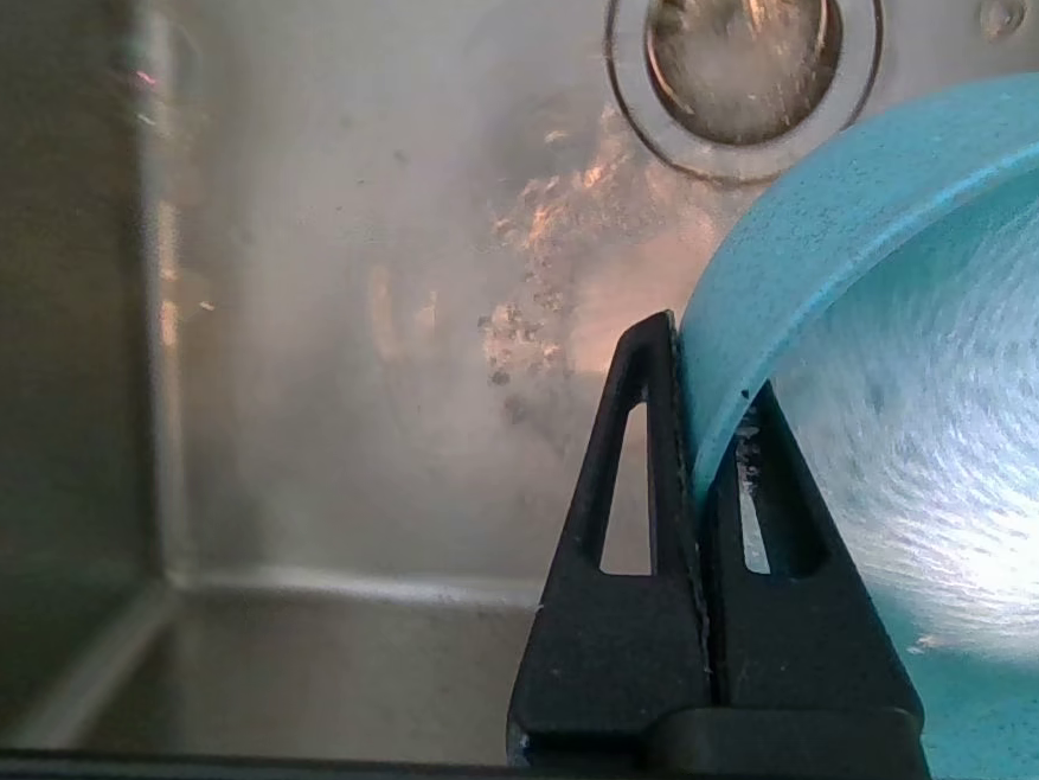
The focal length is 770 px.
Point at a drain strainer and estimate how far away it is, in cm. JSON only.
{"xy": [745, 16], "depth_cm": 31.5}
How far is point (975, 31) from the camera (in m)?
0.32
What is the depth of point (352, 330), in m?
0.33
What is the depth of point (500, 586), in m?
0.38
